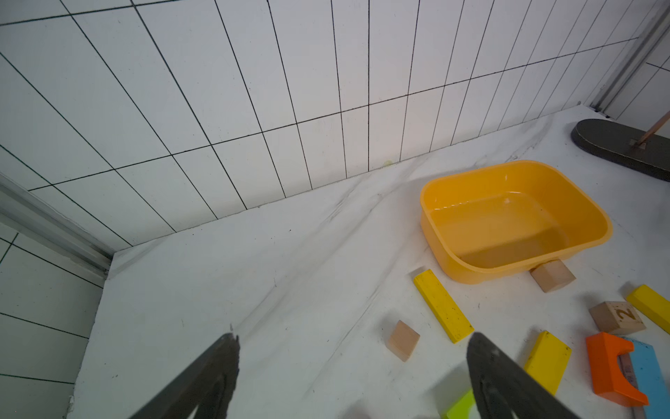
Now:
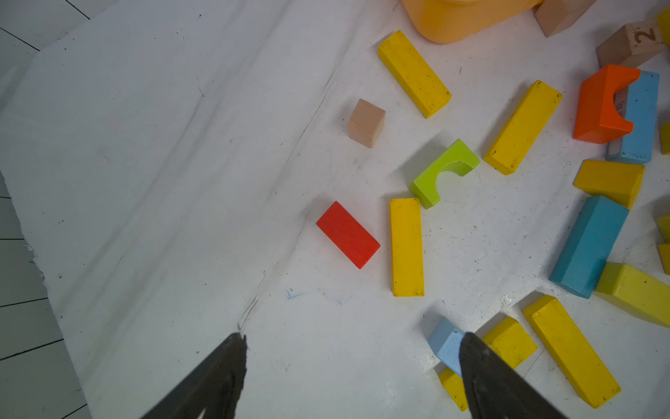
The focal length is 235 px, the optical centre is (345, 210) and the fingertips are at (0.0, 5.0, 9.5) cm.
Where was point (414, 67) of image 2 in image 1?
[442, 299]
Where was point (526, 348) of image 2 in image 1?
out of view
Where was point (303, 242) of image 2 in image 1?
out of view
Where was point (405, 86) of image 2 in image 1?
[435, 312]
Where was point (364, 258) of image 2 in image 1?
out of view
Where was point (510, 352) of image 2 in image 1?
out of view
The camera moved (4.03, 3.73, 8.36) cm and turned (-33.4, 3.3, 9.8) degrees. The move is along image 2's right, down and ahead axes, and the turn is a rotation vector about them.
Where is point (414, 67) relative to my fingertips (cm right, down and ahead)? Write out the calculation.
Same point in image 1: (442, 299)
Lens distortion: small, but non-square pixels can throw off triangulation
Estimated depth ≈ 24.9 cm
Right of the camera ≈ 7.3 cm
Down from the camera ≈ -14.1 cm
Offset = (right, down, depth) - fingertips = (7.3, -14.1, 24.9) - (0.0, 5.0, 9.5) = (7.3, -19.1, 15.4) cm
Would closing now pinch that exact spot? no
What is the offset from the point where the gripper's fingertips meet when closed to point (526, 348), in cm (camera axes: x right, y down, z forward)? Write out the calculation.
Same point in image 1: out of view, so can't triangulate
Estimated depth ≈ 21.7 cm
Right of the camera ≈ 16.6 cm
Down from the camera ≈ 12.0 cm
Offset = (right, down, depth) - fingertips = (16.6, 12.0, 21.7) - (0.0, 5.0, 9.5) = (16.6, 7.0, 12.2) cm
Would closing now pinch that exact spot? no
